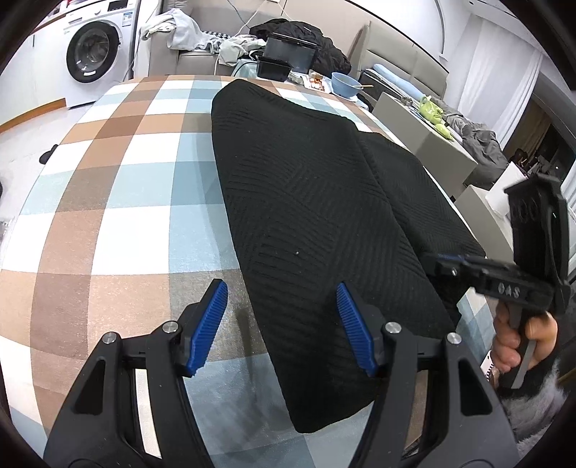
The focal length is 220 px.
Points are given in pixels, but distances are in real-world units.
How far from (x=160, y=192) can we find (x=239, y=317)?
0.143 m

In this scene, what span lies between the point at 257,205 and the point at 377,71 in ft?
10.764

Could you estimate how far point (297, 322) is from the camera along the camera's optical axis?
117 millimetres

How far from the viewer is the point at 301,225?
0.510 ft

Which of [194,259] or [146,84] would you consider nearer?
[194,259]

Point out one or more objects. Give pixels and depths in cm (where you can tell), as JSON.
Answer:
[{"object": "blue bowl", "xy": [345, 84], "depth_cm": 92.3}, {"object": "black ribbed knit garment", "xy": [317, 201]}, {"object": "checked tablecloth", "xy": [119, 187], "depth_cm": 18.4}, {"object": "grey cabinet", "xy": [425, 133], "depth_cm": 64.5}, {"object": "smaller black tray", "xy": [273, 68], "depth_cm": 80.8}, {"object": "black box", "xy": [291, 54], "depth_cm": 93.3}]

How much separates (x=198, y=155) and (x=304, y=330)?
0.225 m

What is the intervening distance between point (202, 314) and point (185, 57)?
1.619 m

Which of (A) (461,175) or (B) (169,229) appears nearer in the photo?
(B) (169,229)

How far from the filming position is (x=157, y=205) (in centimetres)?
18.6

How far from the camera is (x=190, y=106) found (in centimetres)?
32.2

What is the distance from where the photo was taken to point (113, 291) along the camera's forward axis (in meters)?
0.127

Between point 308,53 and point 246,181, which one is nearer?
point 246,181

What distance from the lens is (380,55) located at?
2282 mm

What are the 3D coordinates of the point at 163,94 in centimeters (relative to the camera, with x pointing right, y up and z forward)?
(-23.1, 26.8, 33.9)

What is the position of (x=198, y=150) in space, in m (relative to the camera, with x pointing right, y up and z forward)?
(-0.100, 0.098, 0.251)

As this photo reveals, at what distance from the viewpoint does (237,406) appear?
0.354 feet

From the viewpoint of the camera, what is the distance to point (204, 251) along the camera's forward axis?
0.569 feet
